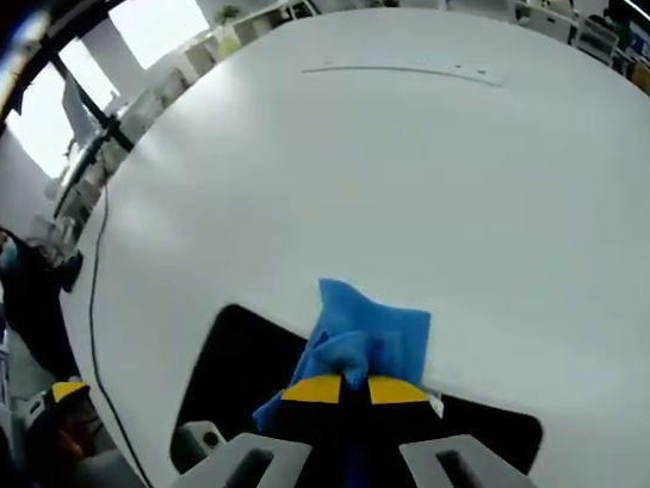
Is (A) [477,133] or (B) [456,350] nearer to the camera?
(B) [456,350]

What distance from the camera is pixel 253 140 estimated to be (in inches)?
10.54

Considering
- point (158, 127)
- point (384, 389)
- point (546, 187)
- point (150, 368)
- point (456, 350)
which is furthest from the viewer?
point (158, 127)

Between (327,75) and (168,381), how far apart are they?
41.1 centimetres

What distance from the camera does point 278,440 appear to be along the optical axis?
0.055 m

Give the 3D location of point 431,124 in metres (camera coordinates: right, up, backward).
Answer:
(0.099, 0.116, -0.206)

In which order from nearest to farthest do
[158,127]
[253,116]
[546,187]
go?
[546,187]
[253,116]
[158,127]

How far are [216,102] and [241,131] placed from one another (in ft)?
0.616

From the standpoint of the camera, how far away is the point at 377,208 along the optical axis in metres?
0.176

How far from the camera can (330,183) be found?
20.0 centimetres

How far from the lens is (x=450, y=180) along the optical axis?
0.561ft

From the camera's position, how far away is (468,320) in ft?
0.407

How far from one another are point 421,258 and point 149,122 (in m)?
4.519

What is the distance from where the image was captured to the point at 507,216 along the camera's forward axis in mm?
145

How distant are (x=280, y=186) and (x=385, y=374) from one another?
170 mm

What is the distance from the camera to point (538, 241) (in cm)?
12.9

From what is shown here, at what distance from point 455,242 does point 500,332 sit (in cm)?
6.5

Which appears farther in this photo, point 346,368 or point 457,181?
point 457,181

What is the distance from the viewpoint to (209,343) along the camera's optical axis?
0.160m

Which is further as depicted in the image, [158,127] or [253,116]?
[158,127]

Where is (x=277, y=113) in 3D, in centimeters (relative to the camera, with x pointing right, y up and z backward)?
(-6.2, 16.5, -28.4)

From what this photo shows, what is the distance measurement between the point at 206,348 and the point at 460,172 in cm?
23.5

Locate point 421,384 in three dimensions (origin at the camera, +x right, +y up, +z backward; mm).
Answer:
(51, -75, -113)
